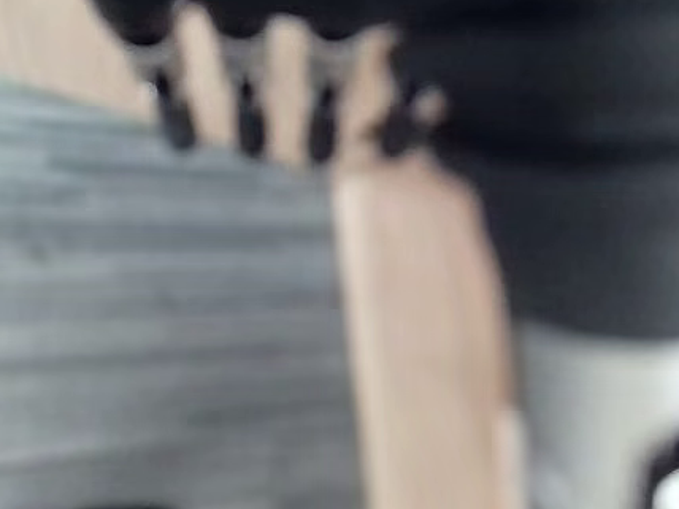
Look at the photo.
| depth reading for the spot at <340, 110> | 5.6 in |
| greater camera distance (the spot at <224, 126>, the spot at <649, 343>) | The spot at <224, 126> |
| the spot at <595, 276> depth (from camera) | 2.9 in |
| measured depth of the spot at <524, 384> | 3.8 in |
